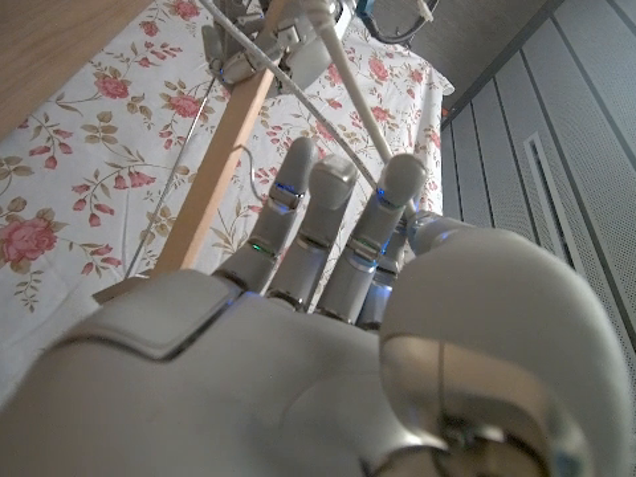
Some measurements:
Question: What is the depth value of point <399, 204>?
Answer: 4.6 inches

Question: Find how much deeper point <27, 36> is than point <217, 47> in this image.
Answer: 6.0 inches

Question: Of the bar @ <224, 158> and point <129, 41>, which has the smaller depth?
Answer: the bar @ <224, 158>

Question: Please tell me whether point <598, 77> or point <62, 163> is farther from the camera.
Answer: point <598, 77>

